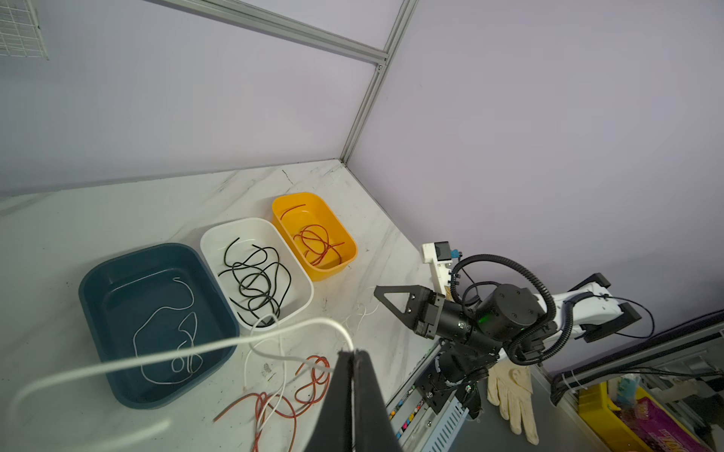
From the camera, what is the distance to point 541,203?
26.41 inches

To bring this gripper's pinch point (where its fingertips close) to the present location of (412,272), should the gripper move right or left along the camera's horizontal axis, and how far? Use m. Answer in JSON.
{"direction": "right", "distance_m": 0.180}

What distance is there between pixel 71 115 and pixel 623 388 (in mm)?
1433

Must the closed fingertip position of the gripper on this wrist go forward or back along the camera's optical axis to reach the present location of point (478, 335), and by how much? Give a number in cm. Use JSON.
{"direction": "forward", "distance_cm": 29.6}

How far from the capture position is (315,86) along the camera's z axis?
78.4 cm

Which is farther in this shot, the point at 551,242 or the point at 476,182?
the point at 476,182

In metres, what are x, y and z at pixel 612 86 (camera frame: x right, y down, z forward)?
(0.541, -0.269, 0.536)

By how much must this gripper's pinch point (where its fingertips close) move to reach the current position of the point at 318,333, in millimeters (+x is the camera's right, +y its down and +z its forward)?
(-81, 175, 461)

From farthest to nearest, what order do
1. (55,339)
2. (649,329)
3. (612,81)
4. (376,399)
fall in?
(649,329) > (612,81) > (55,339) > (376,399)

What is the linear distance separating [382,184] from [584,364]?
0.787 metres

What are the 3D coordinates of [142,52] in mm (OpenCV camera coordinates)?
(-410, -307, 489)

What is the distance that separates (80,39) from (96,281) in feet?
1.258

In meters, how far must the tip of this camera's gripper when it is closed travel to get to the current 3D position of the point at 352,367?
0.014

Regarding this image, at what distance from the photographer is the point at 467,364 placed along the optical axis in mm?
523

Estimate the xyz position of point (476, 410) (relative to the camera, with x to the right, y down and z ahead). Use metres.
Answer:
(0.279, 0.403, 0.584)

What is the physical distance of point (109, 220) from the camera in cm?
53.0

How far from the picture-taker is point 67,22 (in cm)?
41.0

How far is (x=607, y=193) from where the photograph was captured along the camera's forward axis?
57.8 cm

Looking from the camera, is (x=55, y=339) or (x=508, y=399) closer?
(x=55, y=339)

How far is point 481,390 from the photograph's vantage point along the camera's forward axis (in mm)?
625

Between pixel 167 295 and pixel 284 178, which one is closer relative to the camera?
pixel 167 295

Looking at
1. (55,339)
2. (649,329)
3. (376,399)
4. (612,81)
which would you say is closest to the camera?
(376,399)

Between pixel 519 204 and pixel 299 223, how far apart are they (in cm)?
61.7

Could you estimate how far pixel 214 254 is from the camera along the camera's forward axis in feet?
1.851

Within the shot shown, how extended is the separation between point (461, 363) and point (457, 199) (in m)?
0.465

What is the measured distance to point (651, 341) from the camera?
575mm

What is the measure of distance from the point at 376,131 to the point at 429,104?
0.235 metres
